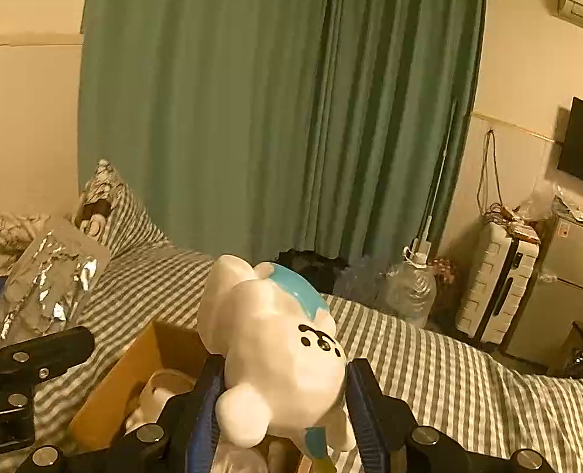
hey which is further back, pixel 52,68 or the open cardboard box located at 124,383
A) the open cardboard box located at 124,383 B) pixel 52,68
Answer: B) pixel 52,68
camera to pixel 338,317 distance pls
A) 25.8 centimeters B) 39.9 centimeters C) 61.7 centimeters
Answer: C) 61.7 centimeters
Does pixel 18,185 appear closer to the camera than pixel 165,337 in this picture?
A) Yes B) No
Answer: B) No
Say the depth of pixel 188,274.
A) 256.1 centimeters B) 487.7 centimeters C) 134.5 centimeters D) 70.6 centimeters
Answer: D) 70.6 centimeters
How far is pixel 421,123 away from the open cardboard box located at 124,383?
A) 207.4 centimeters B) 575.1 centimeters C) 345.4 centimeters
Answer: A) 207.4 centimeters
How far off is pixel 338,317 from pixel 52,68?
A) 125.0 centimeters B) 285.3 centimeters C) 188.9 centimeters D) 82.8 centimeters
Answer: D) 82.8 centimeters
